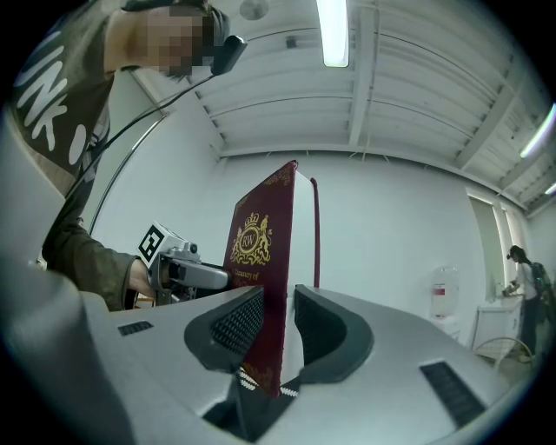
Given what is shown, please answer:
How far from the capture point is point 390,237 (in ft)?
3.521

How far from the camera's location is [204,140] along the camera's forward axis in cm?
148.8

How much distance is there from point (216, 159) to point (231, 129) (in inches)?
19.60

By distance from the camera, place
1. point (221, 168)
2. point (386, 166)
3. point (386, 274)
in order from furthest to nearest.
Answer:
point (221, 168), point (386, 166), point (386, 274)

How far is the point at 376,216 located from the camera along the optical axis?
3.879ft

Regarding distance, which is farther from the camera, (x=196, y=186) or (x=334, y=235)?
(x=196, y=186)

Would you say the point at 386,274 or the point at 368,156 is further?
the point at 368,156

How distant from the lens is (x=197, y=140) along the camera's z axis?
1394 mm

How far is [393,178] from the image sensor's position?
4.211 feet

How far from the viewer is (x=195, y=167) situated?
1.481m

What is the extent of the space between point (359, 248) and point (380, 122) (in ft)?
4.916

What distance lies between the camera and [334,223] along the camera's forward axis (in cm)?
126.1

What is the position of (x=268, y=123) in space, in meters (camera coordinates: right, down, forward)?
(-0.139, -1.273, 1.467)

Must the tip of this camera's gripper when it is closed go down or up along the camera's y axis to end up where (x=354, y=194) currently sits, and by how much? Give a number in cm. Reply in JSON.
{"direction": "up", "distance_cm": 36.3}

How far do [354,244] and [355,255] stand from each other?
3.94 inches

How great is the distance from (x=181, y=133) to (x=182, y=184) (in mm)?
621

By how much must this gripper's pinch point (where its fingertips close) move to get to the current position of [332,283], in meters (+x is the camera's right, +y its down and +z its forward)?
(0.483, 0.497, 0.954)

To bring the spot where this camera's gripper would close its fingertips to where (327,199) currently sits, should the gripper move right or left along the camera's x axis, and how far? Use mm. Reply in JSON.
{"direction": "right", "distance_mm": 536}

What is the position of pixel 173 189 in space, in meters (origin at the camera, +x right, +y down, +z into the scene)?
(-1.223, -0.374, 1.263)

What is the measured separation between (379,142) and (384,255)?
1405 millimetres

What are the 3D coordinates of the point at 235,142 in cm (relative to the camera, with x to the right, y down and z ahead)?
(-66.6, -122.9, 180.6)

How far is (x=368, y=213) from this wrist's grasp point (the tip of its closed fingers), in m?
1.467

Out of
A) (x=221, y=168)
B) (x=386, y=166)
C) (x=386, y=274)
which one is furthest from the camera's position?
(x=221, y=168)

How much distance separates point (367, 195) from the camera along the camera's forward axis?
129.0 cm

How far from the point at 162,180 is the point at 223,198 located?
0.769 metres

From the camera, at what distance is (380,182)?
130.5cm

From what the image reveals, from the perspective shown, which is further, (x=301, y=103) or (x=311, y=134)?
(x=311, y=134)
